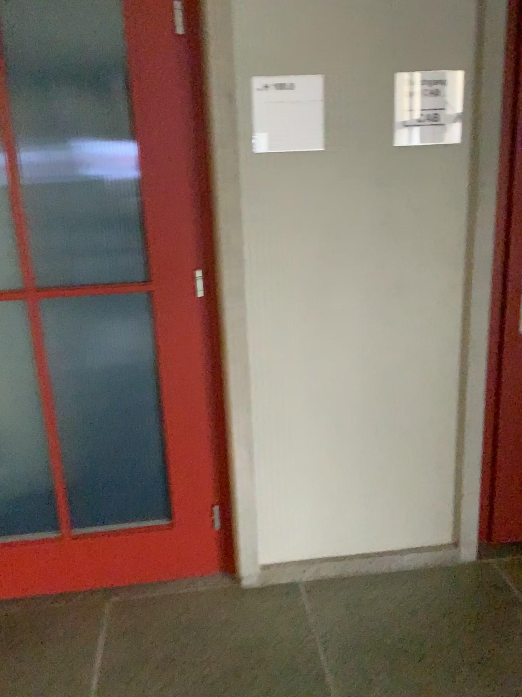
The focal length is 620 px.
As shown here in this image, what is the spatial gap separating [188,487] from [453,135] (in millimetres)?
1463

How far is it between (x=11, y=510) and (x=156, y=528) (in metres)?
0.68

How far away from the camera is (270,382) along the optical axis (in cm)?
207

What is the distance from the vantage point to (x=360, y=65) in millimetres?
1826

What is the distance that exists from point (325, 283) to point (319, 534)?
917 mm

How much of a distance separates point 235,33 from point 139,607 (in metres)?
1.88

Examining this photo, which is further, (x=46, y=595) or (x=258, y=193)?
(x=46, y=595)

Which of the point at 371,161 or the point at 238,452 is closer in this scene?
the point at 371,161

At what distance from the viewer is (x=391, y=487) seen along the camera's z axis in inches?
88.1

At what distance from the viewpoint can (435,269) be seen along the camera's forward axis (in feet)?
6.67

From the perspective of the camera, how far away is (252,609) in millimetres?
2128

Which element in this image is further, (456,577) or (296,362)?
(456,577)

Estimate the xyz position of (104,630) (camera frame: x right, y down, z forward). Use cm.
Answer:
(-52, 93, 205)

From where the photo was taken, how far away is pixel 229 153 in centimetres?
183

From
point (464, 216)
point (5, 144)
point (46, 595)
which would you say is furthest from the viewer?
point (46, 595)

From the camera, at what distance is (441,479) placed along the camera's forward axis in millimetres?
2252

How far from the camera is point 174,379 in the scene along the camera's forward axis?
2.08 metres

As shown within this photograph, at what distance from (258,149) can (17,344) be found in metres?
1.57

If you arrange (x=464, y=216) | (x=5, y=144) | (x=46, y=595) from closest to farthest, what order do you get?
(x=5, y=144) → (x=464, y=216) → (x=46, y=595)

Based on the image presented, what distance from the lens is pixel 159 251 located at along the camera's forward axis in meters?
1.96

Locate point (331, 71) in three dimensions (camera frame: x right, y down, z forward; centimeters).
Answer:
(21, -82, 182)

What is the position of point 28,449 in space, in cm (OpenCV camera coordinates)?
(-110, 48, 293)

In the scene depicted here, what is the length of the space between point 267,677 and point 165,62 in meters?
1.83
